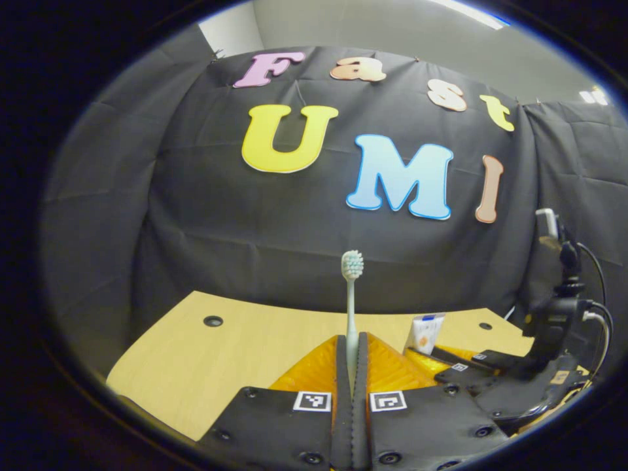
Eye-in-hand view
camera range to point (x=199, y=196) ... 802 mm
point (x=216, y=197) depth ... 801 mm
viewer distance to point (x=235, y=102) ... 762 mm
